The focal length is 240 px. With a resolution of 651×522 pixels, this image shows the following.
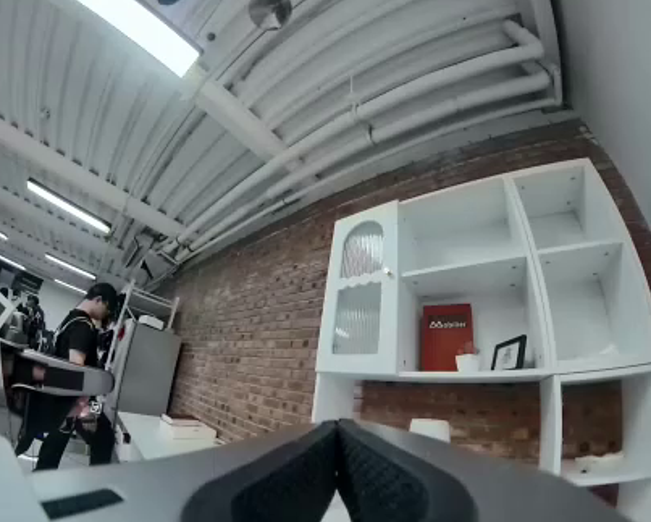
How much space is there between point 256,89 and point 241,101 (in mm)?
148

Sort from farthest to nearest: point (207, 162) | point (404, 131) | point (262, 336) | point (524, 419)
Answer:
1. point (207, 162)
2. point (262, 336)
3. point (404, 131)
4. point (524, 419)

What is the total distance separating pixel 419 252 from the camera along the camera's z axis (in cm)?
102.0

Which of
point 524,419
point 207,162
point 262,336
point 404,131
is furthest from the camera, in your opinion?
point 207,162

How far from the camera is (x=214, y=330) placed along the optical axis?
2018mm

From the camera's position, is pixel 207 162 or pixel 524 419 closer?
pixel 524 419

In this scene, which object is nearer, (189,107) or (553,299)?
(553,299)

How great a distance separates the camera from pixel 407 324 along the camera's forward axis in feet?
2.453

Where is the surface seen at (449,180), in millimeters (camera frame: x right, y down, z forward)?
(668, -458, 1228)

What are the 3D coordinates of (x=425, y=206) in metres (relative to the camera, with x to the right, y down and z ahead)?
(0.379, -0.218, 0.891)

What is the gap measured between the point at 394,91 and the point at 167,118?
1810mm

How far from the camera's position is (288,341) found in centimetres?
138.7

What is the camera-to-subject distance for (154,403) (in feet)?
5.940

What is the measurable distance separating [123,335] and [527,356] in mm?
3034

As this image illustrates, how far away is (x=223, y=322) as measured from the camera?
1969 millimetres

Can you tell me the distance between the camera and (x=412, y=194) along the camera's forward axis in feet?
4.412

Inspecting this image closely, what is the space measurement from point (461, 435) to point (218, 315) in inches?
80.32

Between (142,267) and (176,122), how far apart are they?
2.245 metres

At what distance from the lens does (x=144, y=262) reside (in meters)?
3.107

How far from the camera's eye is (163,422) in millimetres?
1245

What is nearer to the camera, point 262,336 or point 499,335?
point 499,335

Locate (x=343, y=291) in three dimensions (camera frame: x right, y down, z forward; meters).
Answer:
(0.065, 0.112, 0.885)

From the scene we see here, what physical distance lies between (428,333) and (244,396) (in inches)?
49.89
